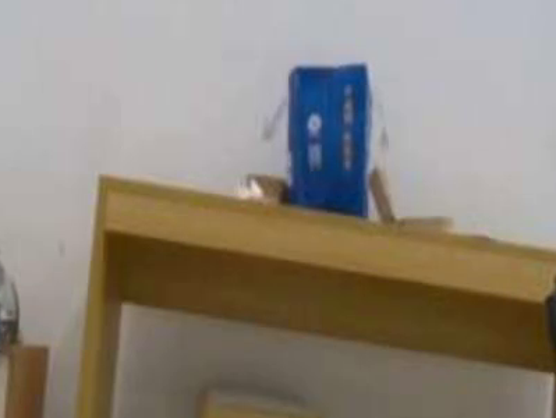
Point (95, 28) appears at a camera distance of 2.2 meters.
Point (240, 130) appears at a camera distance of 2.2 meters.
Point (53, 346) appears at a camera distance of 2.1 meters.
Point (400, 379) appears at a camera distance of 2.2 meters.
Point (376, 89) appears at a camera distance of 2.2 meters.
Point (96, 126) appears at a camera distance of 2.2 meters.
Point (372, 347) lies at roughly 2.2 meters from the camera.
